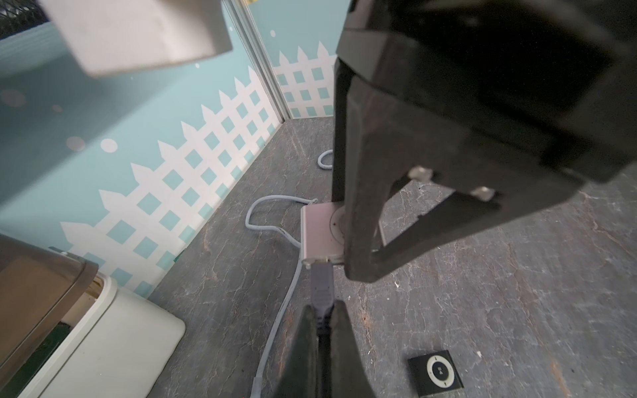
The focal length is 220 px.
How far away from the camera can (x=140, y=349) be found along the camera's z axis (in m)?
0.27

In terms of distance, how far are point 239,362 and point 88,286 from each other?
18.0 cm

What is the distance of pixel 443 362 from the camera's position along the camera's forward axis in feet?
0.69

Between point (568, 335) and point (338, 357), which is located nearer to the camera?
point (338, 357)

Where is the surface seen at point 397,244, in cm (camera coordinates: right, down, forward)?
(3.3, 2.1, 9.7)

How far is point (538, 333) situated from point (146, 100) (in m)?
0.63

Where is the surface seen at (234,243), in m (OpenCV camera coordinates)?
(-0.161, 0.089, 0.412)

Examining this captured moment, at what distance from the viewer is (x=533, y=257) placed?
0.26m

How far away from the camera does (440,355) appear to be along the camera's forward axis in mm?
216

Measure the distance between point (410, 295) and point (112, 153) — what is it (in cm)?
50.2

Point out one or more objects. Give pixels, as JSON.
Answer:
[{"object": "grey cable plug", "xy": [322, 285]}]

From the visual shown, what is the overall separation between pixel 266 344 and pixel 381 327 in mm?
141

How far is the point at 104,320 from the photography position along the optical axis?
0.754ft

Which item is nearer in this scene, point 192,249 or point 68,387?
point 68,387

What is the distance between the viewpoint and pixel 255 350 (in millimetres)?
281

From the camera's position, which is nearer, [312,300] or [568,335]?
[312,300]

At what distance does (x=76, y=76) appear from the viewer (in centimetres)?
32.9

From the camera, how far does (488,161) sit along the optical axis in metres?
0.06
